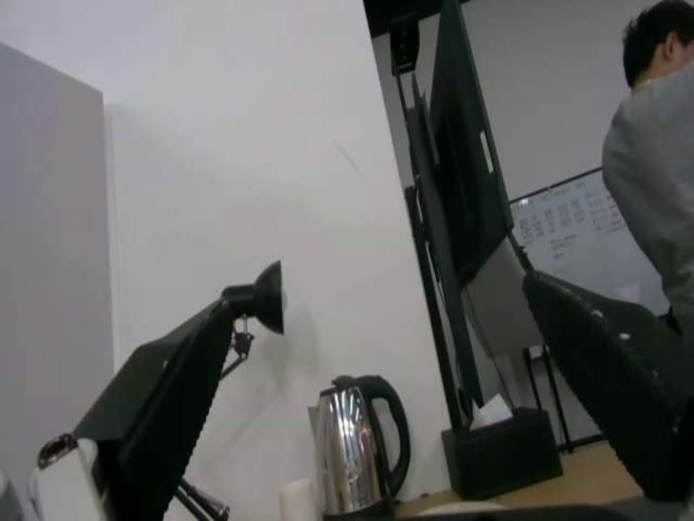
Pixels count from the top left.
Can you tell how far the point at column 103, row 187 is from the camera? 1019 mm.
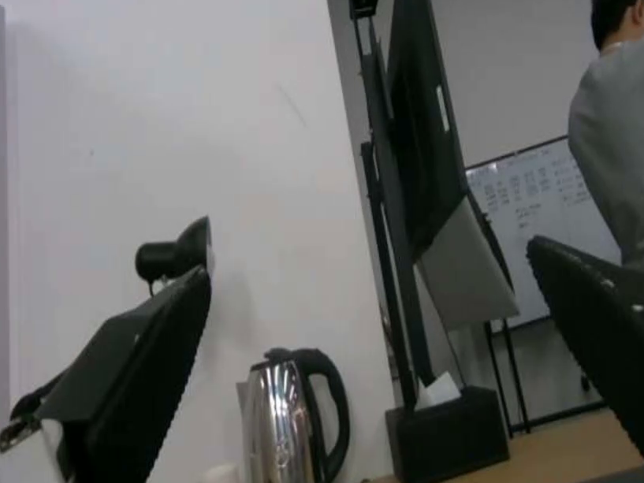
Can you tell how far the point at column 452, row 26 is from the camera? 3152 mm.
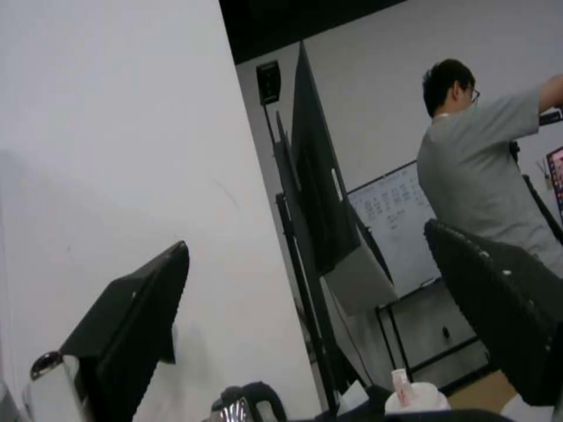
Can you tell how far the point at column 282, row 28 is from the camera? 3452 mm.
